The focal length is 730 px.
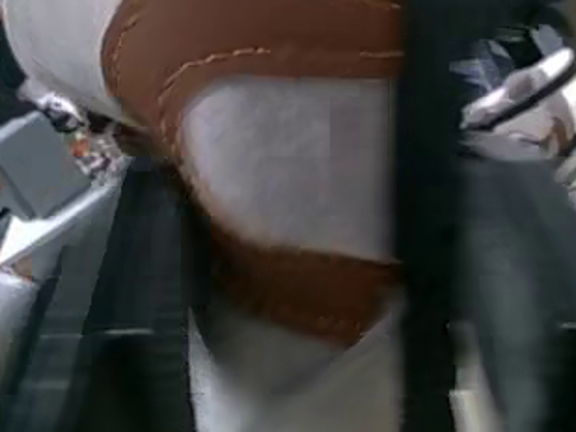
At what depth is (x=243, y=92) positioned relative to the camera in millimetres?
76

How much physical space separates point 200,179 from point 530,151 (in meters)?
0.038

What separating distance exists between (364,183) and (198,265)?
21 mm

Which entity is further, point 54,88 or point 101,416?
point 54,88

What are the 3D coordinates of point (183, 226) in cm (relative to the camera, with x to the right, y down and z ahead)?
(-1.1, 0.1, 7.7)

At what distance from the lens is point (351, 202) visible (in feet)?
0.263

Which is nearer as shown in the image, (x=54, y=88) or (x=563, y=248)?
(x=563, y=248)

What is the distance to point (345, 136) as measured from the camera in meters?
0.078

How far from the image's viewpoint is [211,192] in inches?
3.13

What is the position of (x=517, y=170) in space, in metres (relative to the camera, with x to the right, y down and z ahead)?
(0.025, -0.005, 0.080)

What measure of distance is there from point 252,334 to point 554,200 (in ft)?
0.124

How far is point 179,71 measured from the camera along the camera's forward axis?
0.256 feet

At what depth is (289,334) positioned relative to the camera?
0.088 m

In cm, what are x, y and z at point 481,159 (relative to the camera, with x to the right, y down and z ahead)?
(2.1, -0.6, 8.1)

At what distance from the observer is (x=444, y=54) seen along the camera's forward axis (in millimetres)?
76

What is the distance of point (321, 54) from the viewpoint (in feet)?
0.245

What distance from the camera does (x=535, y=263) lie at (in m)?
0.072
